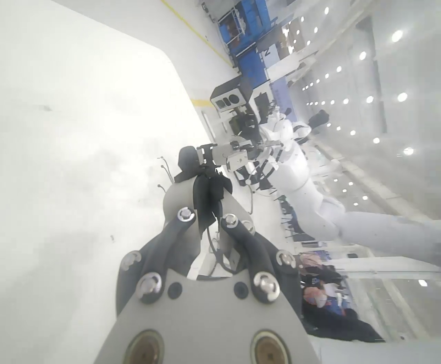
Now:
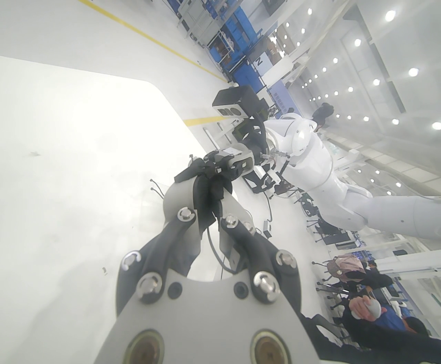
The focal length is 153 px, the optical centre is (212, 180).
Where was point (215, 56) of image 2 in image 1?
[224, 35]
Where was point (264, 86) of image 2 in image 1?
[268, 80]
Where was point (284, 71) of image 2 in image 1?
[289, 68]
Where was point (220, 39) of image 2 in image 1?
[232, 17]
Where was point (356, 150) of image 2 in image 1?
[337, 161]
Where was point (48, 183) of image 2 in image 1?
[60, 142]
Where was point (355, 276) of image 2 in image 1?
[313, 271]
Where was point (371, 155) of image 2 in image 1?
[349, 167]
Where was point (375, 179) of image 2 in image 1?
[347, 189]
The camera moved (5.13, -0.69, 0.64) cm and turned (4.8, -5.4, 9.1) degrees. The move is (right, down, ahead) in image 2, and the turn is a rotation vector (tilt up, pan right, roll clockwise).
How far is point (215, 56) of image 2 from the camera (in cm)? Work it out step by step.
Match in image 1: (224, 35)
Lens distortion: small
Without the rotation = (224, 35) rotated by (-4.8, 5.4, -9.1) degrees = (217, 56)
Disparity in x = 217 − 215 = 2 px, too small to triangulate
Depth by eye ≈ 516.5 cm
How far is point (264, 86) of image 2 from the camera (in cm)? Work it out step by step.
Match in image 1: (268, 80)
Lens distortion: small
Without the rotation = (268, 80) rotated by (-4.8, 5.4, -9.1) degrees = (266, 86)
Disparity in x = 266 − 264 = 2 px, too small to triangulate
Depth by eye ≈ 521.6 cm
